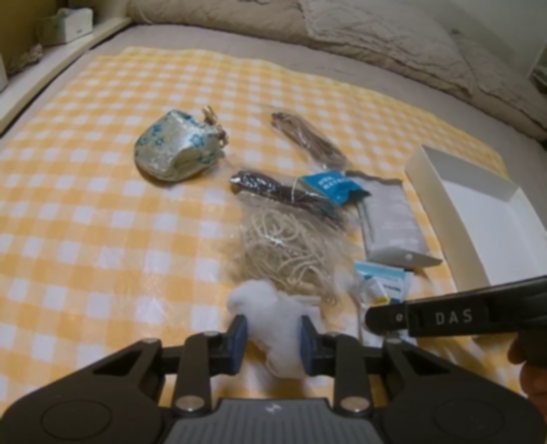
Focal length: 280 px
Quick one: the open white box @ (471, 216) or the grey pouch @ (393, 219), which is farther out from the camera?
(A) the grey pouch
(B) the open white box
B

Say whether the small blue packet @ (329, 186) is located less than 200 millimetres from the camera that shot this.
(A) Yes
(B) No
B

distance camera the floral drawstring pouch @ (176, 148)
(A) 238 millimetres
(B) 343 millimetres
A

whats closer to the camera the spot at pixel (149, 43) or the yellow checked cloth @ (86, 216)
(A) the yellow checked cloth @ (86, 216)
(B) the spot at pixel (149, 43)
A

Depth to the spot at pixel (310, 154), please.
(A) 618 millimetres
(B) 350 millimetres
B

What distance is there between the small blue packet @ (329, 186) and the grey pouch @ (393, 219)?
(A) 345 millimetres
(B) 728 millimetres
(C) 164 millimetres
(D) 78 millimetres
D

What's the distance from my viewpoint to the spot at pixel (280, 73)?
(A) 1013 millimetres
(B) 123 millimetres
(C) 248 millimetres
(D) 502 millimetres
D

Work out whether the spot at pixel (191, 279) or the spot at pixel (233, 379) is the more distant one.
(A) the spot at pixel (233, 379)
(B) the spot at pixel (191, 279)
B

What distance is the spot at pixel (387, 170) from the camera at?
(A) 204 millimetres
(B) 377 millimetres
B

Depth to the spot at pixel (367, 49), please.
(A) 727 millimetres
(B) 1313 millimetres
A

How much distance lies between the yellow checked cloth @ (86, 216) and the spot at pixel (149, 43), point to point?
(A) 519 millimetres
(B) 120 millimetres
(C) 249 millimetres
A

